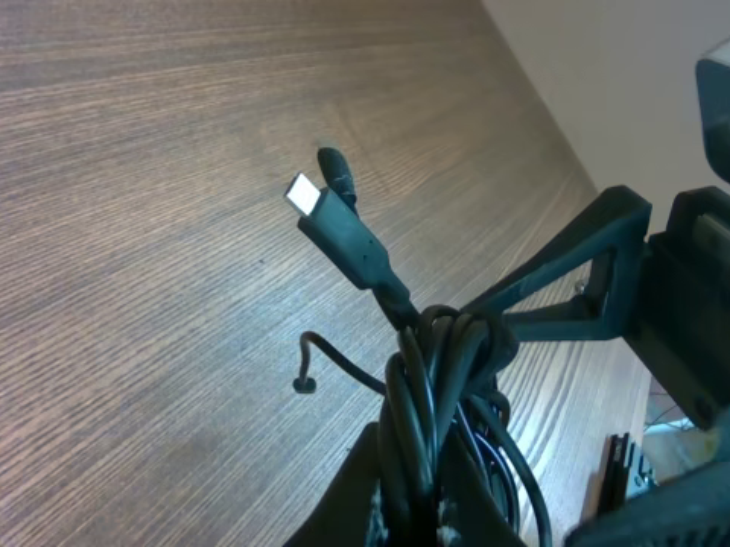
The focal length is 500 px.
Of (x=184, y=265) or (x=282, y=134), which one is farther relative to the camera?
(x=282, y=134)

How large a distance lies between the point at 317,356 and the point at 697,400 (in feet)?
0.683

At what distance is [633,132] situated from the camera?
2.343 ft

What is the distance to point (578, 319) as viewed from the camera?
0.188 m

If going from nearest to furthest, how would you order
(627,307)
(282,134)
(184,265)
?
1. (627,307)
2. (184,265)
3. (282,134)

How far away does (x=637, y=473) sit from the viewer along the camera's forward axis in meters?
0.476

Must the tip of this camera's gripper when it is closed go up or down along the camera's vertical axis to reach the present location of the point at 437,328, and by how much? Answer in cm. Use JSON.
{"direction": "up", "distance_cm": 2.2}

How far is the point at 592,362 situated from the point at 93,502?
1.622 ft

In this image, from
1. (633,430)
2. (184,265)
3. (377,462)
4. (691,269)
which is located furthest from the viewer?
(633,430)

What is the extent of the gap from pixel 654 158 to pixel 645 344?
0.657 metres

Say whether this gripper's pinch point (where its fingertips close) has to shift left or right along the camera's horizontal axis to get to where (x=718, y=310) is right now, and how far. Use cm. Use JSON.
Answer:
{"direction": "right", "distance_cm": 10.6}

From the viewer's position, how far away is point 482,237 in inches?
19.18

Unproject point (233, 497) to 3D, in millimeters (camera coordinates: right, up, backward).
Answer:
(-64, -110, -248)

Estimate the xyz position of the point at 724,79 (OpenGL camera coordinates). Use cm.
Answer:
(9.1, 4.9, -11.5)

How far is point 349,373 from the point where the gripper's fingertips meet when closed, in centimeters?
21.5

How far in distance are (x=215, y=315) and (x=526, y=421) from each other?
0.945 ft

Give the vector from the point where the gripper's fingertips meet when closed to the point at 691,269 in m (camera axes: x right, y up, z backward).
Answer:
(0.106, 0.035, -0.067)

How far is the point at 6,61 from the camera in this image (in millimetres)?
259

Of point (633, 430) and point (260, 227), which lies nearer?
point (260, 227)

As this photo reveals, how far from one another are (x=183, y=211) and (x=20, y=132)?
0.262ft

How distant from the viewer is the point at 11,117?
0.823 ft

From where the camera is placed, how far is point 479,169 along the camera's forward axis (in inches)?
21.05

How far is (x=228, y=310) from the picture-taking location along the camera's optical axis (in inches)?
11.19

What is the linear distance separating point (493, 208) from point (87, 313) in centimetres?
40.0

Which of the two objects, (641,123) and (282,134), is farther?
(641,123)

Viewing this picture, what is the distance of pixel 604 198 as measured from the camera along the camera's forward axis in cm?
17.4

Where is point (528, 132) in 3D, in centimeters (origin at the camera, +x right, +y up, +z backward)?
(22.8, 19.6, -66.7)
